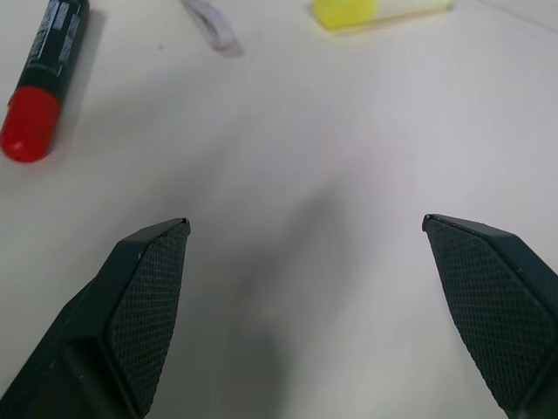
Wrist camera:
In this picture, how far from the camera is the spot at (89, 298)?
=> approx. 2.4 in
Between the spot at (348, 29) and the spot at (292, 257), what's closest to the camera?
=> the spot at (292, 257)
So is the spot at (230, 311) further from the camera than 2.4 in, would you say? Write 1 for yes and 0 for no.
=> 1
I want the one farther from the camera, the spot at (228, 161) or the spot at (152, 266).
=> the spot at (228, 161)
